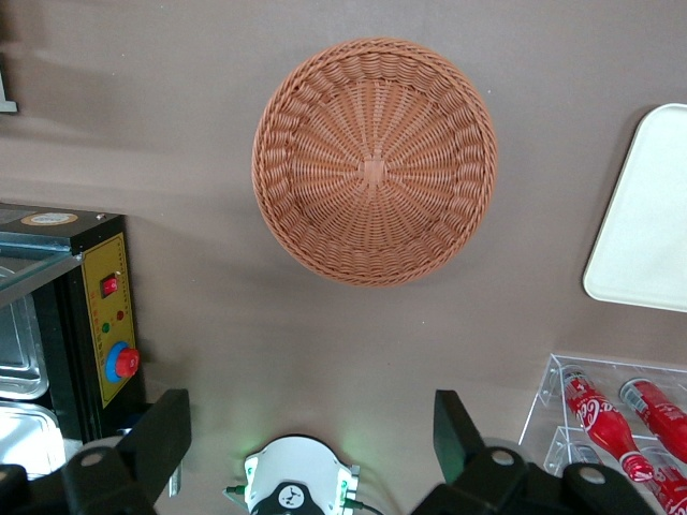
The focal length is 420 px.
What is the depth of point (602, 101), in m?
0.512
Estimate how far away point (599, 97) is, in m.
0.511
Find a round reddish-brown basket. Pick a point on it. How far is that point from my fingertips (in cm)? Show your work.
Where the fingertips would meet: pixel (315, 396), depth ≈ 16.3 cm
Round reddish-brown basket: pixel (376, 144), depth ≈ 53.0 cm
Forward = object depth - fingertip depth = 53.0 - 16.3 = 36.7 cm
Right of the fingertips ≈ 5.0 cm
Down from the fingertips ≈ -20.4 cm
Total distance = √(forward² + right² + down²) = √(36.7² + 5.0² + (-20.4)²) = 42.3 cm
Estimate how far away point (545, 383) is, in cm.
64.9
